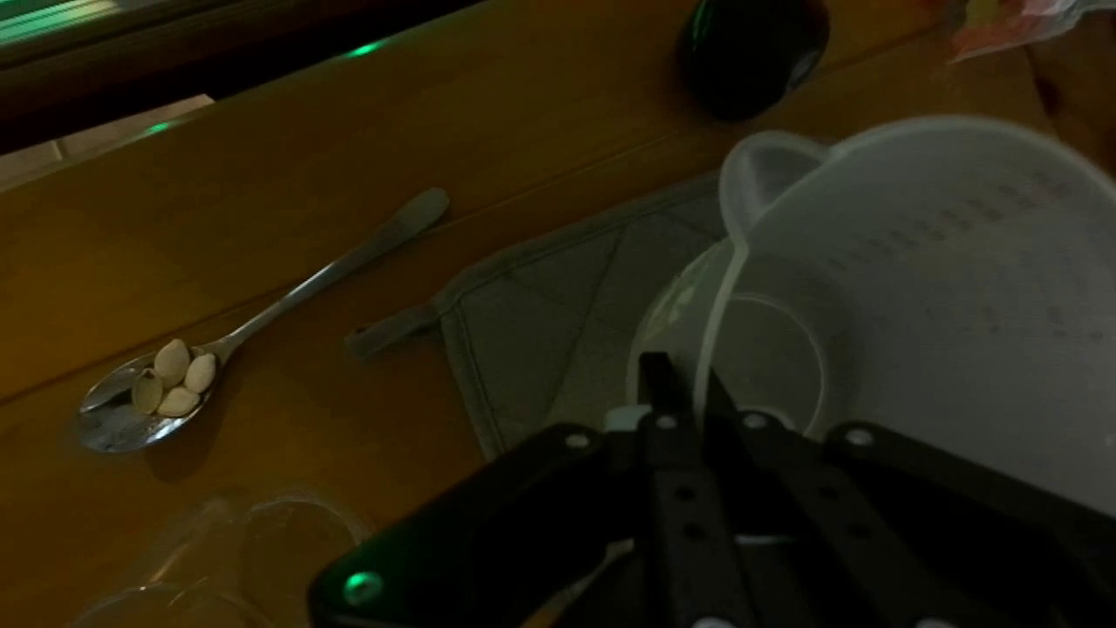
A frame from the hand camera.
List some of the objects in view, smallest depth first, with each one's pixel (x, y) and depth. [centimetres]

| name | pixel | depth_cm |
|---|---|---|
| metal spoon | [108, 421] | 25.3 |
| black round object | [738, 58] | 25.3 |
| clear plastic container | [236, 559] | 27.4 |
| gray quilted pot holder | [538, 333] | 28.5 |

